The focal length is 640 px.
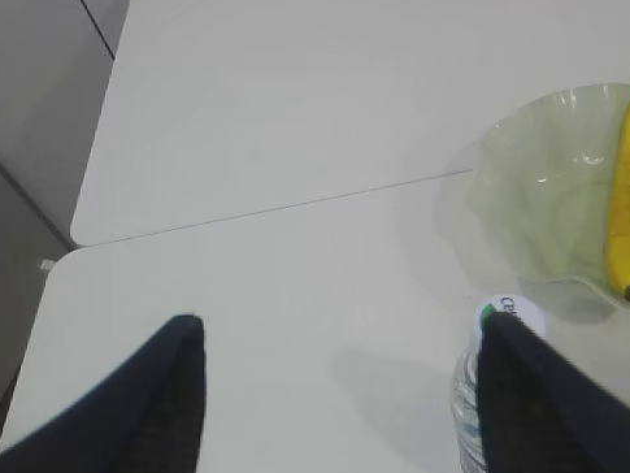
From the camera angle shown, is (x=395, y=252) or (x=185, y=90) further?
(x=185, y=90)

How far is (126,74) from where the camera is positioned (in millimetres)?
805

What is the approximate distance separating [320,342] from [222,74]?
1.310 feet

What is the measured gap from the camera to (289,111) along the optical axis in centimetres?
68.8

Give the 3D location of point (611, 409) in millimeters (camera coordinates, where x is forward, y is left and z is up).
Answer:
(86, -39, -23)

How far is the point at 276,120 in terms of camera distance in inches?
26.90

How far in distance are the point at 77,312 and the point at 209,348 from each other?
13.8 cm

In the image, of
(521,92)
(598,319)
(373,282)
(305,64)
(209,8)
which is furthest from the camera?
(209,8)

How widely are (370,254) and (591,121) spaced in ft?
0.701

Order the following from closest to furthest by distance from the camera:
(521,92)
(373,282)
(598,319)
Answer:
(598,319) → (373,282) → (521,92)

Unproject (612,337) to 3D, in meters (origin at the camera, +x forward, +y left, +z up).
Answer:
(0.446, -0.206, -0.069)

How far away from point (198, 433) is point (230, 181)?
534mm

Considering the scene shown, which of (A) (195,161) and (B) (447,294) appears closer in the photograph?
(B) (447,294)

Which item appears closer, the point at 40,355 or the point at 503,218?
the point at 503,218

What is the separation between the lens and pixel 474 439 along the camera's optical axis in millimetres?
327

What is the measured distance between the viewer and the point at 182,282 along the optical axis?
56.6cm

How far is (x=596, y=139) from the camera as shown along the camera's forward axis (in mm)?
525

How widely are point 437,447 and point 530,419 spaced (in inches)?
13.94

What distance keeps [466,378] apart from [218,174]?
400mm

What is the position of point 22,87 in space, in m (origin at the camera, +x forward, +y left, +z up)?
(1.191, 0.543, 0.277)

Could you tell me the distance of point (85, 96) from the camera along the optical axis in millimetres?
1215

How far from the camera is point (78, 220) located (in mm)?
651

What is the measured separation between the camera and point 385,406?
452 millimetres
